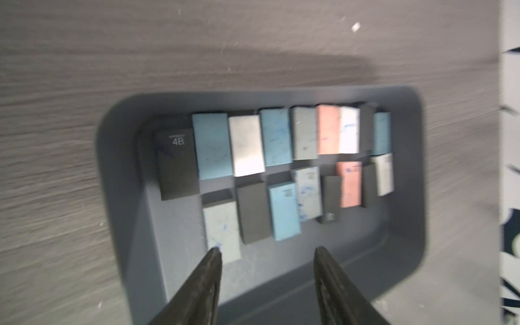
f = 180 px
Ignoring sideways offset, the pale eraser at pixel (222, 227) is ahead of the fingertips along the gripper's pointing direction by 42 mm.
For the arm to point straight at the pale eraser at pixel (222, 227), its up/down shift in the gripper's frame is 25 mm down.
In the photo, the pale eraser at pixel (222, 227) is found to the left of the gripper.
